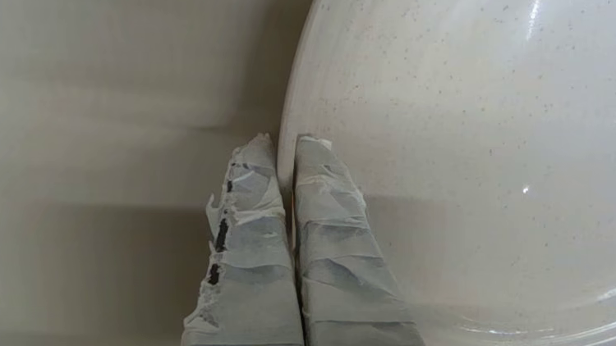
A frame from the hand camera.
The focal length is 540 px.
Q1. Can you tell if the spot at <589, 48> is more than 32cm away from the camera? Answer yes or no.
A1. no

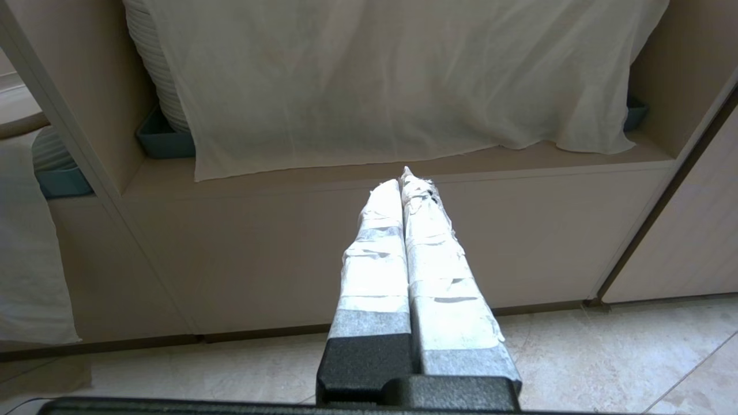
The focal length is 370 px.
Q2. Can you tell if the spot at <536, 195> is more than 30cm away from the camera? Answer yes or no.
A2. yes

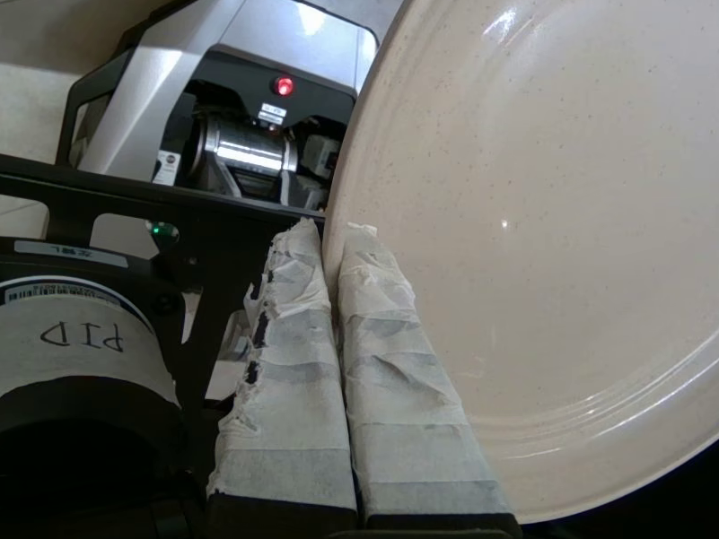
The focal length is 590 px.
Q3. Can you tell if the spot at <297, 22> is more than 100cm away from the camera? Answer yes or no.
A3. no

